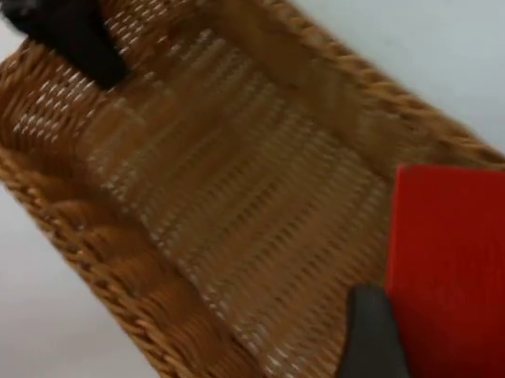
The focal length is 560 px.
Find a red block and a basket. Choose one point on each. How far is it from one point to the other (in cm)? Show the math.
Red block: at (487, 284), depth: about 12.2 cm
Basket: at (213, 192), depth: about 40.2 cm
Gap in the image plane: about 9.7 cm
Depth gap = 40.2 - 12.2 = 28.0 cm
Distance = sqrt(gap in the image plane^2 + depth gap^2) = sqrt(9.7^2 + 28.0^2) = 29.6 cm
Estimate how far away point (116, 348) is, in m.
0.376
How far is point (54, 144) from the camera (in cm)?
39.4
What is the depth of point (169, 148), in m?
0.417
